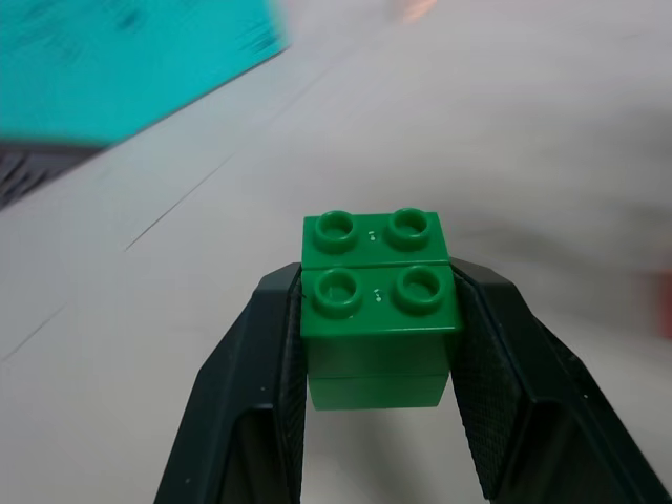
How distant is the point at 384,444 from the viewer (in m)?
0.107

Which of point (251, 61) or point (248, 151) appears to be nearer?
point (248, 151)

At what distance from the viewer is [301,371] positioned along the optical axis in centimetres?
7.6

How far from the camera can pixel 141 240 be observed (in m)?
0.256

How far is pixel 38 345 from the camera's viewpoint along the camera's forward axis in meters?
0.215

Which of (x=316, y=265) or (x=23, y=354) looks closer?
(x=316, y=265)

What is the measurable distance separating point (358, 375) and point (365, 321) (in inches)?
0.64

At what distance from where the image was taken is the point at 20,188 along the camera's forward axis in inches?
13.47

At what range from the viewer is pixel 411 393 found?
3.68 inches

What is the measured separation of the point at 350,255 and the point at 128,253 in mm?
208

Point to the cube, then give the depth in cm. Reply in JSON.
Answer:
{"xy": [376, 309], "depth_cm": 7.8}

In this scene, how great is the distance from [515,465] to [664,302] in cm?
12.4

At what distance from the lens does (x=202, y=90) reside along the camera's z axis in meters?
0.388

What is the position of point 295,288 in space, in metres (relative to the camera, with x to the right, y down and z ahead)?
(-0.008, 0.007, 0.080)

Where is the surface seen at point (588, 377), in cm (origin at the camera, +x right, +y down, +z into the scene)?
(3.8, 1.9, 6.1)

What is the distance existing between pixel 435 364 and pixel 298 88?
324 millimetres

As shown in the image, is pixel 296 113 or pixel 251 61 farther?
pixel 251 61

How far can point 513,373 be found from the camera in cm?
6.0
